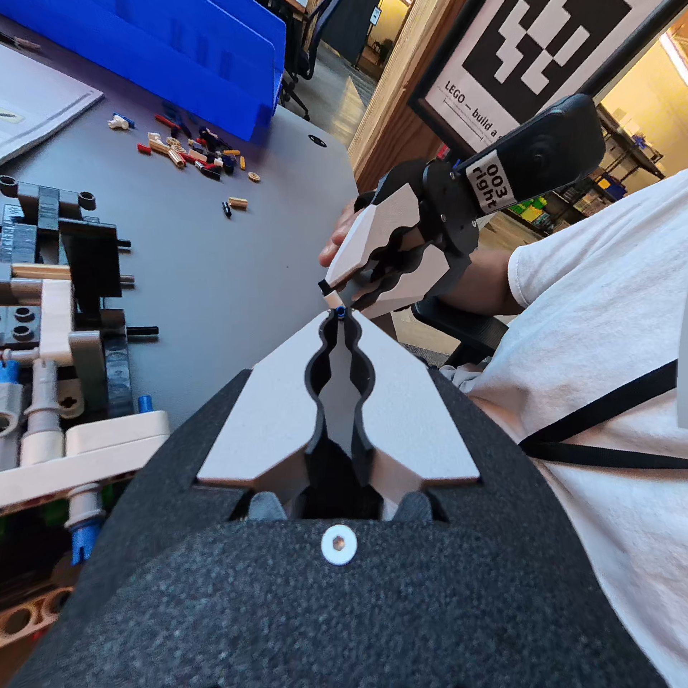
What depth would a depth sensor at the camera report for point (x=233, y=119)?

13.8in

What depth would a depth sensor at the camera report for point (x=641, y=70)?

146.3in

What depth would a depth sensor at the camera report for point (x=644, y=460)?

8.0in

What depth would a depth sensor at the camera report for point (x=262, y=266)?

9.8in

